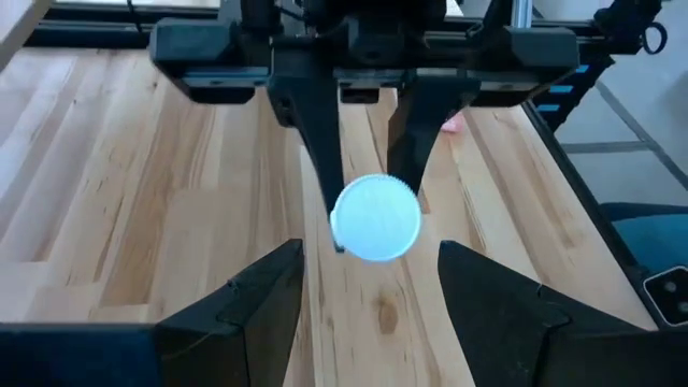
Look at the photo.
| side shift to align with the white cap | 0.1 cm to the left. |
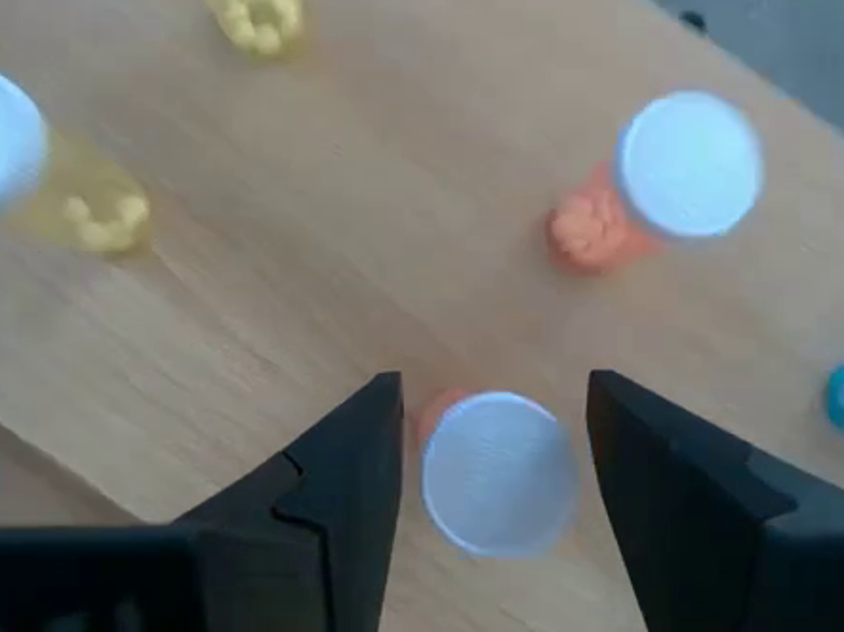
| side shift to align with the white cap at (690,166) | 3.3 cm to the right. |
